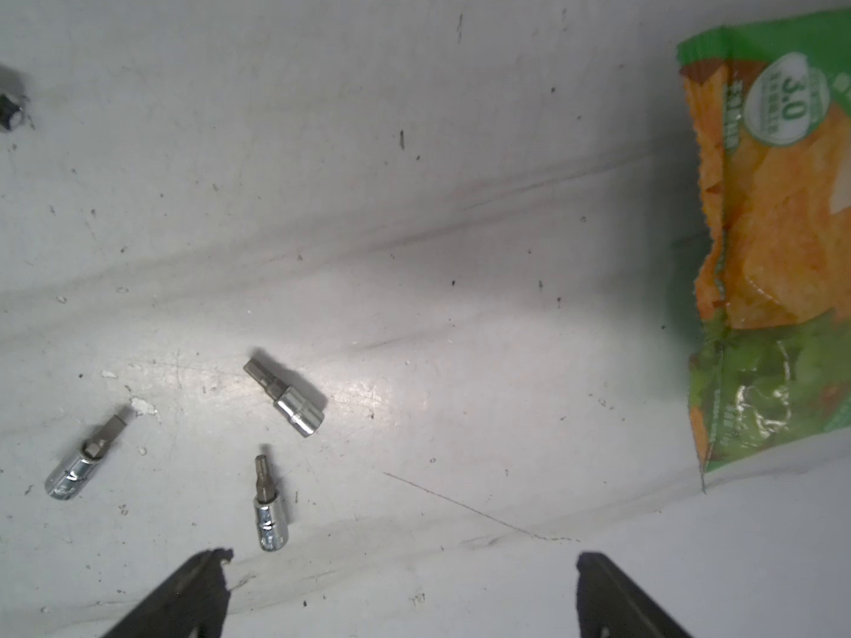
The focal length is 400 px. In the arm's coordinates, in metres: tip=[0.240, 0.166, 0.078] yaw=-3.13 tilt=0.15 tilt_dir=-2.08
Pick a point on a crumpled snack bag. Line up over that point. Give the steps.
Crumpled snack bag: pixel (835, 234)
Spot straight below the gripper: (394, 423)
Offset right in the picture ≈ 0.128 m
Offset up in the picture ≈ 0.071 m
Picture right, in the arm's axes = (cos(yaw), sin(yaw)) = (cos(-3.13), sin(-3.13)) = (-1.000, -0.012)
Picture up, in the arm's axes = (-sin(yaw), cos(yaw)) = (0.012, -1.000)
Move = offset right × picture right + offset up × picture up = 0.128 × (-1.000, -0.012) + 0.071 × (0.012, -1.000) = (-0.127, -0.073) m
New position = tip + move = (0.240, 0.166) + (-0.127, -0.073) = (0.113, 0.093) m
Distance to move = √((-0.127)² + (-0.073)²) = 0.146 m
Lined up before the move (within 0.02 m)? 0.146 ≥ 0.02, so no
